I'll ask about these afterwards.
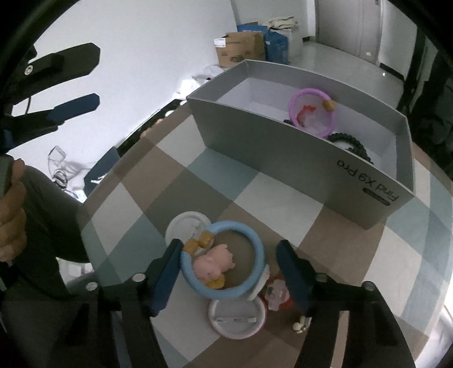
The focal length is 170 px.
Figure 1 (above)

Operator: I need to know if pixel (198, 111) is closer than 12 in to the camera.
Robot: yep
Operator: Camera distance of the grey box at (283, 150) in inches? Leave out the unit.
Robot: 4
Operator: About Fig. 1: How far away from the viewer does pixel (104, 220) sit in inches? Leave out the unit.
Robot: 6
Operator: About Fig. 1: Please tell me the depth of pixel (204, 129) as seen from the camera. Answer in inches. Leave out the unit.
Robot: 6
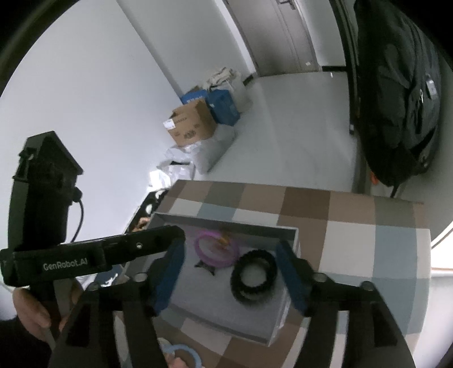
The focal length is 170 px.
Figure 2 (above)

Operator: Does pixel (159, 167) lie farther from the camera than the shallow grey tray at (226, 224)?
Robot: yep
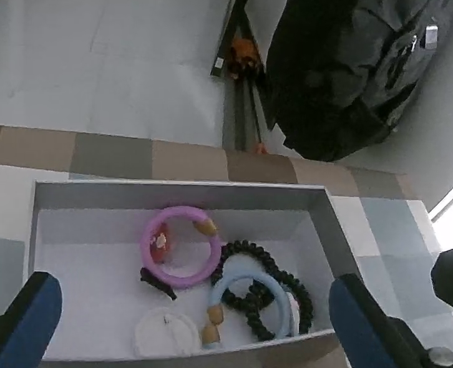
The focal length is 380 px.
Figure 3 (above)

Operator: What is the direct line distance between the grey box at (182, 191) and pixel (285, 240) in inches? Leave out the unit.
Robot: 4
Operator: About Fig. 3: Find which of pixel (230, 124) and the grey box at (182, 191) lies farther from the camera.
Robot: pixel (230, 124)
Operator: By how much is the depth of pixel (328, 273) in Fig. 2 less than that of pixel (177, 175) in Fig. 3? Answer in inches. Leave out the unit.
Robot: 6
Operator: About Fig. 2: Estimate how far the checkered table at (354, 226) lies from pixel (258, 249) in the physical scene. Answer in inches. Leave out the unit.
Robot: 5
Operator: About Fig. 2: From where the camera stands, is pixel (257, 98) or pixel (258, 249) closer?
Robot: pixel (258, 249)
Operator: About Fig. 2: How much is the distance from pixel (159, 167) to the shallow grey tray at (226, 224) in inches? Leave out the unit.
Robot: 40
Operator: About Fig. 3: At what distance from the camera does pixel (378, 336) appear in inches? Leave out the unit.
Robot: 3
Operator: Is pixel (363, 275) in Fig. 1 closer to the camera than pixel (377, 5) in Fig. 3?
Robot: yep
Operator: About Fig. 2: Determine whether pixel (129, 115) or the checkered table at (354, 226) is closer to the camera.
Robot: checkered table at (354, 226)
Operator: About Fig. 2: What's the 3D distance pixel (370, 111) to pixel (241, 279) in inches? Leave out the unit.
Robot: 16
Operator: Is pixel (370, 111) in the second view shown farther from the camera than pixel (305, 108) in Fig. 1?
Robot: yep
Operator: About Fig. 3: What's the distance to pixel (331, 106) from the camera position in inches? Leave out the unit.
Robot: 21
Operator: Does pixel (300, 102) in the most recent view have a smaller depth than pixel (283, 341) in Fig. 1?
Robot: nope
